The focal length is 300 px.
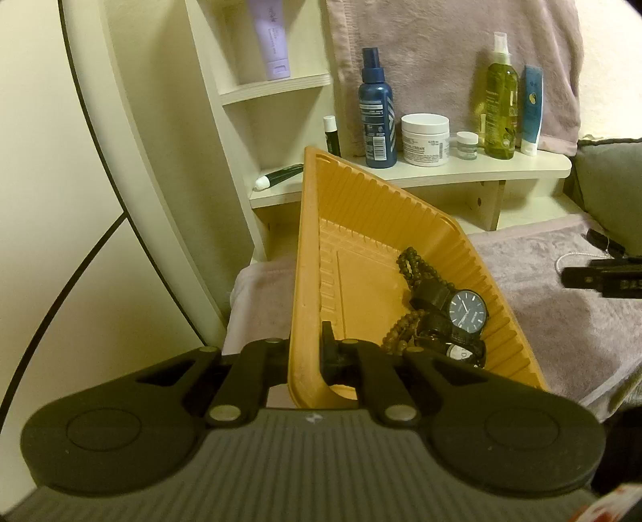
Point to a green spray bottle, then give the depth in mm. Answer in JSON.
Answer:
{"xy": [501, 100], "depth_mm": 297}

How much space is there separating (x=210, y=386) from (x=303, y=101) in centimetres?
37.2

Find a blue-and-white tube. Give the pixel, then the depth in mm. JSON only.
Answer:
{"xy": [531, 108], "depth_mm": 310}

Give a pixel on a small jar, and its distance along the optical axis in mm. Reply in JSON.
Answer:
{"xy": [467, 145], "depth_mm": 337}

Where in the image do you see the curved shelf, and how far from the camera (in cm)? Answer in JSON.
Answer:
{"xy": [461, 171], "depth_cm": 32.7}

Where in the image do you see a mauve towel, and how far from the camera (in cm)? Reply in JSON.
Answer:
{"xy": [441, 48], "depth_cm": 29.1}

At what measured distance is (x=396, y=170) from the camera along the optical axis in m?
0.346

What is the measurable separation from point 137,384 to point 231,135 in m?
0.296

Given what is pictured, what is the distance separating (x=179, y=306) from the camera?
530 mm

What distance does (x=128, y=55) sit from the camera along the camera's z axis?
29.4 centimetres

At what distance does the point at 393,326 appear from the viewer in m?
0.237

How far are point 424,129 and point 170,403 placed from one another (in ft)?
1.170

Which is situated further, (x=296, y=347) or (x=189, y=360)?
(x=296, y=347)

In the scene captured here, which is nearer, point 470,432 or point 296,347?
point 470,432

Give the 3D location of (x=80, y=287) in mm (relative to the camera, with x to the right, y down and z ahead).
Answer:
(-290, 40, 282)

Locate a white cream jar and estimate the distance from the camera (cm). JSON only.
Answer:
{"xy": [425, 138], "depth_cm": 32.2}

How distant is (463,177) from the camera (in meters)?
0.326

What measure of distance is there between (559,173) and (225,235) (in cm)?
54.8

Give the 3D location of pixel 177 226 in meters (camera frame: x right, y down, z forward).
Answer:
(-0.238, -0.048, 0.474)

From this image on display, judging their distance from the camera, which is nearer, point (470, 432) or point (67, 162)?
point (470, 432)

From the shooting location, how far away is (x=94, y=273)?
0.311 meters

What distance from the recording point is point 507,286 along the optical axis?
11.53 inches

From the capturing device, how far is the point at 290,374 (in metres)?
0.091
